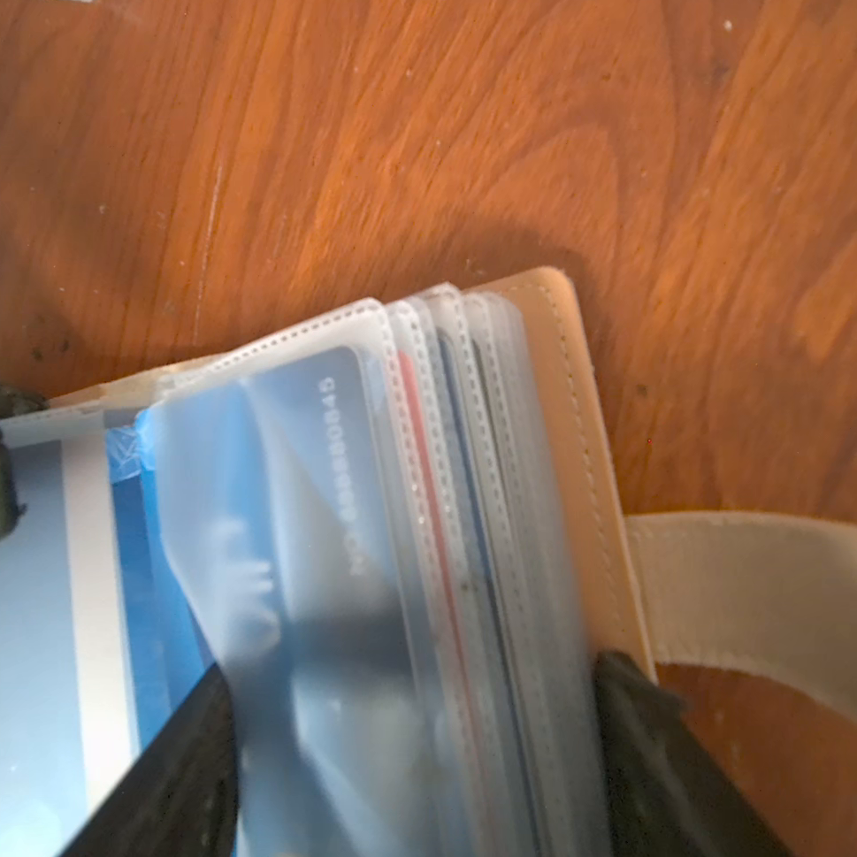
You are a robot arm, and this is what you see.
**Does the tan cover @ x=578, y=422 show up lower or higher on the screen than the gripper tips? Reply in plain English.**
In the photo, the tan cover @ x=578, y=422 appears higher than the gripper tips.

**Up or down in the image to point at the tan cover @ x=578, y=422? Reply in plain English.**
Pointing the TCP at the tan cover @ x=578, y=422 means moving it in the image up.

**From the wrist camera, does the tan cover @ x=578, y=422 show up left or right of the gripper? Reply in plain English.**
The tan cover @ x=578, y=422 is positioned to the gripper's right.

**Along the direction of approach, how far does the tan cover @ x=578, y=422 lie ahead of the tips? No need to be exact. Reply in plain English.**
In the pointing direction, the distance still to close between the jaws and the tan cover @ x=578, y=422 is 0.02 m.

